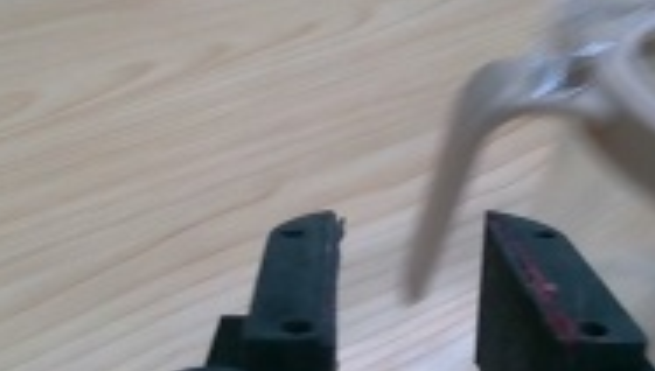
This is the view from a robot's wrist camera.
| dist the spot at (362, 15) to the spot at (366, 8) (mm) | 7 |
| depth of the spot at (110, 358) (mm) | 199 |
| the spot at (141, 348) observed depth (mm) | 203 |
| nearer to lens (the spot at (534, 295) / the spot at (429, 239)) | spot at (534, 295) |
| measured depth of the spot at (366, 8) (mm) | 376 |
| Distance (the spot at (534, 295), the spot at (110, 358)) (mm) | 146 |
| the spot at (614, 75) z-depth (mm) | 157 |
